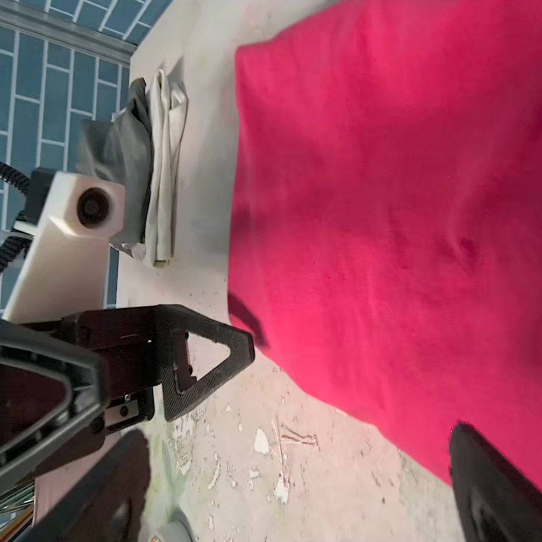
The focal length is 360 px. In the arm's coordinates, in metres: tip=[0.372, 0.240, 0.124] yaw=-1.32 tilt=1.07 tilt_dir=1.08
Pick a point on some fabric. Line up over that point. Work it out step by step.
Fabric: at (501, 217)
Spot straight below the gripper: (444, 396)
Offset right in the picture ≈ 0.029 m
Offset up in the picture ≈ 0.060 m
Picture right, in the arm's axes = (cos(yaw), sin(yaw)) = (cos(-1.32), sin(-1.32)) = (0.248, -0.969)
Picture up, in the arm's axes = (-sin(yaw), cos(yaw)) = (0.969, 0.248)
Move = offset right × picture right + offset up × picture up = 0.029 × (0.248, -0.969) + 0.060 × (0.969, 0.248) = (0.065, -0.013) m
Target = tip + move = (0.372, 0.240) + (0.065, -0.013) = (0.437, 0.227) m
Distance to move = √(0.065² + (-0.013)²) = 0.066 m
Lined up to begin with (within 0.02 m)? 0.066 ≥ 0.02, so no
